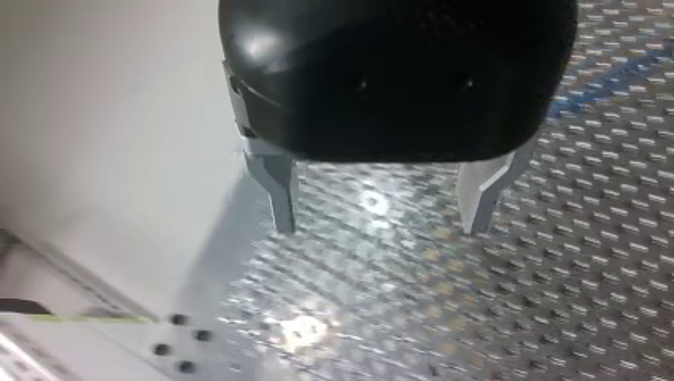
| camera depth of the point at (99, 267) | 23.2 inches |
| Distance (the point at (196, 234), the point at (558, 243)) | 15.3 inches |
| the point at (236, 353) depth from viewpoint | 16.3 inches |
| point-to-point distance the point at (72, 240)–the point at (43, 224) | 2.7 inches |
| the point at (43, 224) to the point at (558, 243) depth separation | 10.8 inches |
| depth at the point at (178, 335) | 17.0 inches |
